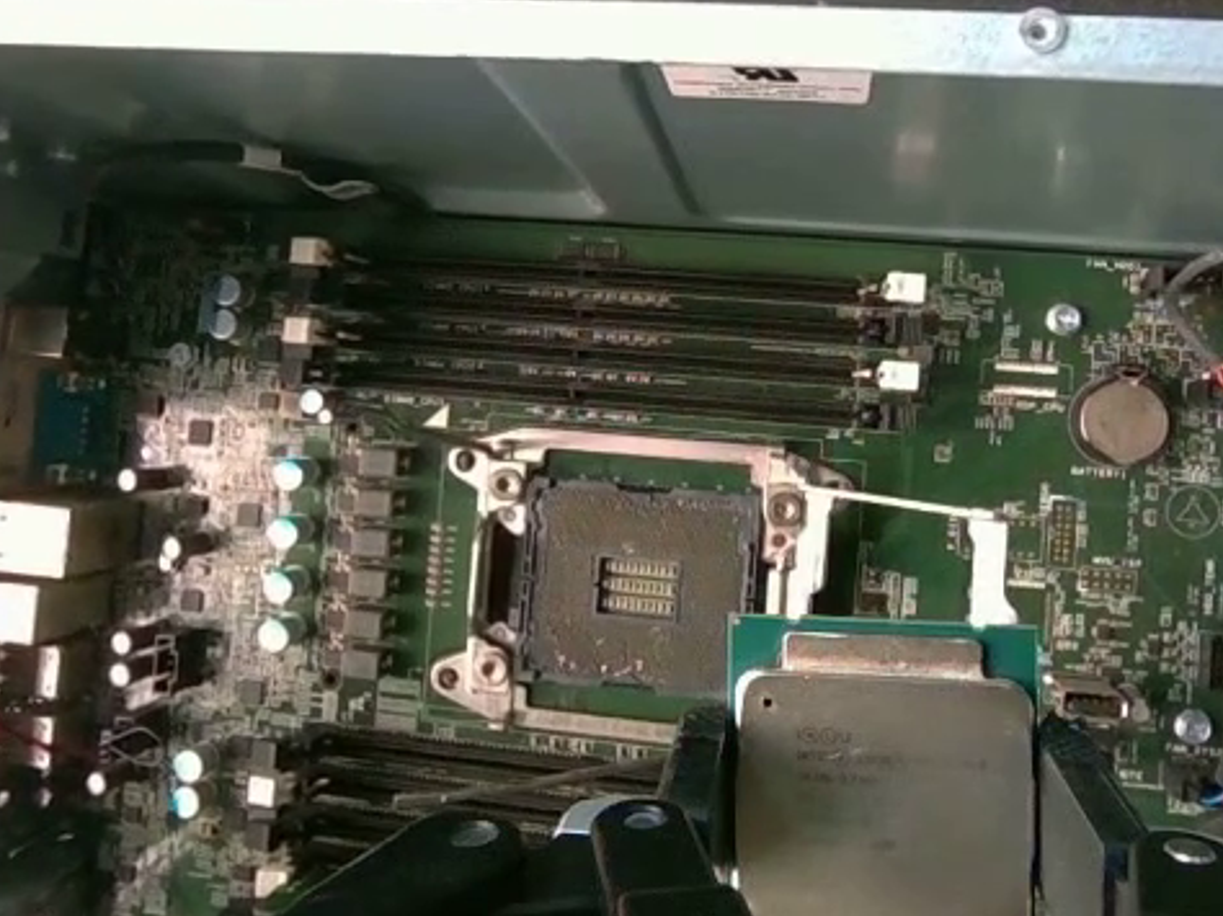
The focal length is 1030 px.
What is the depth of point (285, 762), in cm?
25.1
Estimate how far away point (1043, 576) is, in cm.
24.4
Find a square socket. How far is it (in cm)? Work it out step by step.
Pixel: (625, 592)
Endpoints: (526, 578), (749, 596)
Size in pixels = sqrt((749 - 526)^2 + (596 - 578)^2) = 224 px
Actual size ≈ 5.6 cm
Distance = focal length * actual size / size in pixels = 1030 * 5.6 / 224 = 25.8 cm
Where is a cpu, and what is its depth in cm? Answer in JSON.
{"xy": [886, 814], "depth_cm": 14.6}
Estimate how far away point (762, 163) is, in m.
0.197
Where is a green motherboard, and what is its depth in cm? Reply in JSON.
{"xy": [1061, 553], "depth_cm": 24.4}
